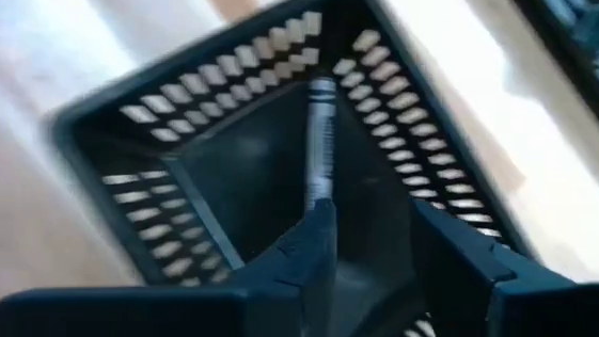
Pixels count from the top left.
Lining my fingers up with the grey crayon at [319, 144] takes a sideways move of 0.9 inches left.
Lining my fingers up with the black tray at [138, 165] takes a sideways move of 3.4 inches left.
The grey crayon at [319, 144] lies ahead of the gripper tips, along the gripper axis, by 2.2 inches.
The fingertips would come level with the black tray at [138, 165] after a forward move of 0.9 inches.
